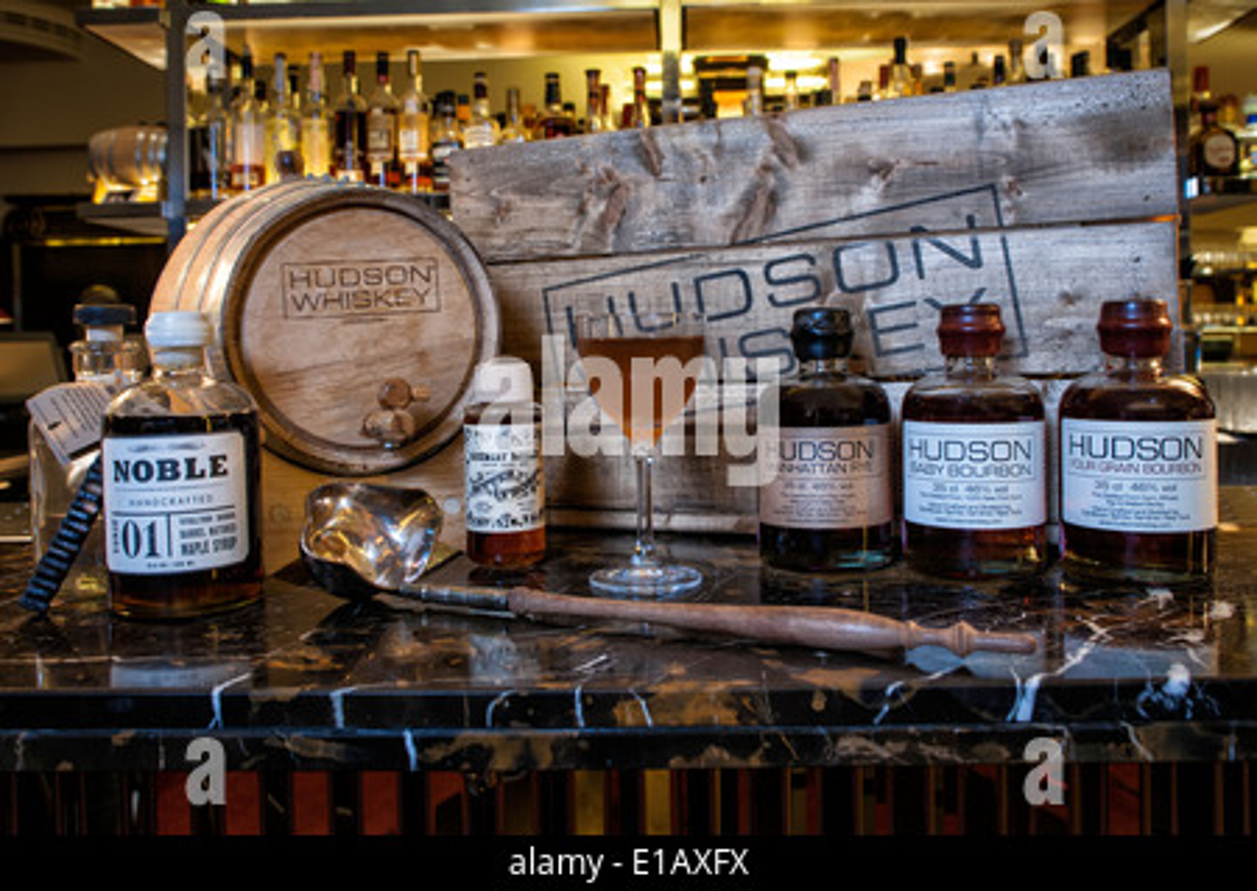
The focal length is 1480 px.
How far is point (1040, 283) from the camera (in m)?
0.942
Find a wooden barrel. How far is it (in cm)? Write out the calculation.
Location: (339, 317)
Opposite edges: (196, 227), (467, 395)
Span in the image = sqrt((467 - 196)^2 + (395 - 227)^2) = 319 px
Physical span ≈ 20.6 cm
Distance = focal length * physical span / span in the image = 1480 * 20.6 / 319 = 95.6 cm
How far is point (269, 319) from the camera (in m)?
0.944
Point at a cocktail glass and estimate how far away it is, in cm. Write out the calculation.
Location: (643, 409)
Opposite edges: (641, 303), (646, 596)
Span in the image = sqrt((646 - 641)^2 + (596 - 303)^2) = 293 px
Physical span ≈ 18.1 cm
Distance = focal length * physical span / span in the image = 1480 * 18.1 / 293 = 91.4 cm
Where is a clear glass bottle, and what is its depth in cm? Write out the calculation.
Location: (182, 484)
Opposite edges: (180, 314), (182, 615)
Span in the image = sqrt((182 - 180)^2 + (615 - 314)^2) = 301 px
Physical span ≈ 16.2 cm
Distance = focal length * physical span / span in the image = 1480 * 16.2 / 301 = 79.7 cm
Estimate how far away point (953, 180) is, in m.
0.961
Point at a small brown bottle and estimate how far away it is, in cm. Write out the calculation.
Location: (1138, 459)
Opposite edges: (1132, 300), (1141, 579)
Span in the image = sqrt((1141 - 1132)^2 + (579 - 300)^2) = 279 px
Physical span ≈ 15.5 cm
Distance = focal length * physical span / span in the image = 1480 * 15.5 / 279 = 82.2 cm
